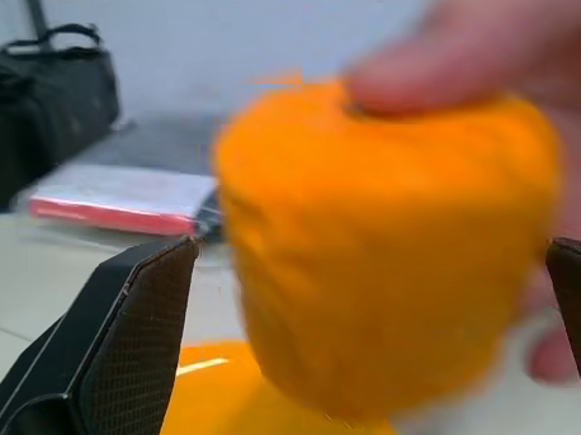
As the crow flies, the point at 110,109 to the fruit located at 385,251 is 73.1 centimetres.
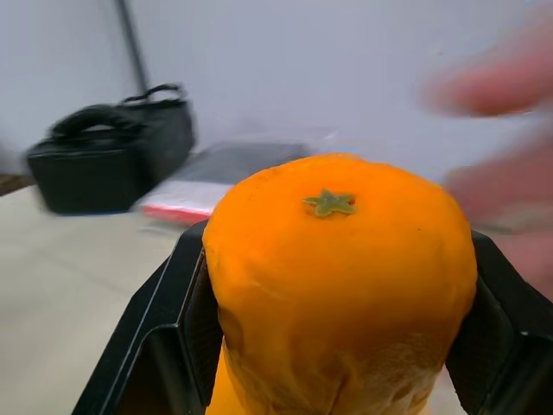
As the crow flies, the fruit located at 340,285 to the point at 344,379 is 2.0 centimetres.
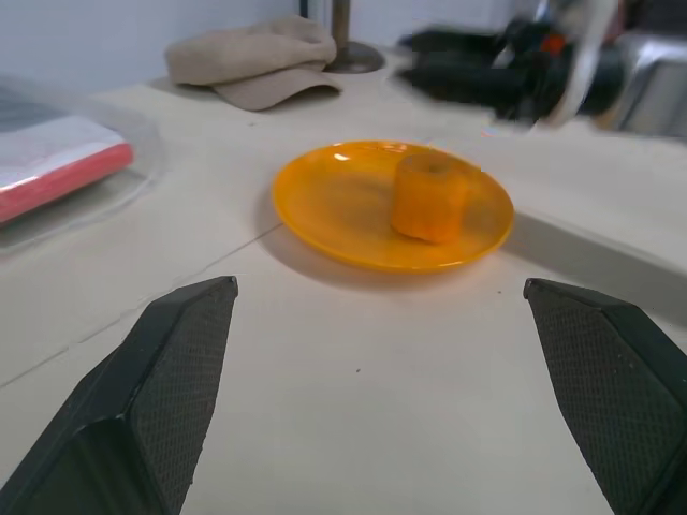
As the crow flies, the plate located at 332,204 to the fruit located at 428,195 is 9.0 centimetres.
